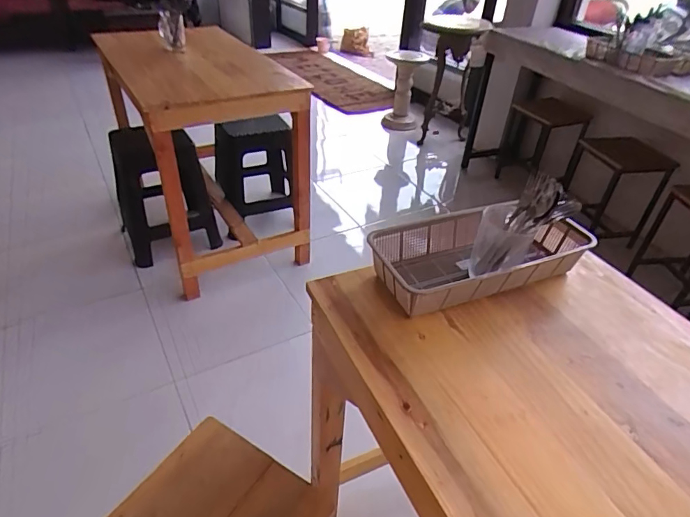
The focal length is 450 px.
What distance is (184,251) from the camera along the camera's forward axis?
1.523 meters

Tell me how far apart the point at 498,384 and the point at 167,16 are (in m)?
1.809

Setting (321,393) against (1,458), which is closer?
(321,393)

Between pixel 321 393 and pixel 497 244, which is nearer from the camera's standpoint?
pixel 497 244

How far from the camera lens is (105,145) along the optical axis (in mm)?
2564

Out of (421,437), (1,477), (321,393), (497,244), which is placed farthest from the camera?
(1,477)

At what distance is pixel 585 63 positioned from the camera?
196.8 centimetres

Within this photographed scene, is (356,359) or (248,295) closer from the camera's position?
(356,359)

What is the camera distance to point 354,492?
1.081 metres

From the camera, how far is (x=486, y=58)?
2513 mm

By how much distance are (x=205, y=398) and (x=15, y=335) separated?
74.2cm

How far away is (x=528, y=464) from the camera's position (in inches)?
18.99

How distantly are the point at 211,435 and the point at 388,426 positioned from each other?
43.3 centimetres

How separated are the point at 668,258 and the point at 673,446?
1.794 metres

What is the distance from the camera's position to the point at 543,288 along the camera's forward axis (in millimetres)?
713

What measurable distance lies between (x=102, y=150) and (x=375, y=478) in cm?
237.3

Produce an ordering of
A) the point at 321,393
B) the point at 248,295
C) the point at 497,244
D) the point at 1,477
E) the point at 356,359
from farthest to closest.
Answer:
1. the point at 248,295
2. the point at 1,477
3. the point at 321,393
4. the point at 497,244
5. the point at 356,359

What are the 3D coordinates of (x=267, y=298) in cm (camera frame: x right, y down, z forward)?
(-31.2, 16.1, 182.6)

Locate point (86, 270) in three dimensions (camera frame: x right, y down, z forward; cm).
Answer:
(-105.1, 4.9, 184.0)

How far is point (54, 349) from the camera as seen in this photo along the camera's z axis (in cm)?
159.3

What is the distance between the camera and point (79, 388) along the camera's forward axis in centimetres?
143.4

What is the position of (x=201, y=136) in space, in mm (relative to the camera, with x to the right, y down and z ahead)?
(-641, -546, 2020)

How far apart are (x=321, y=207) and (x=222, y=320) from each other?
52.66 inches
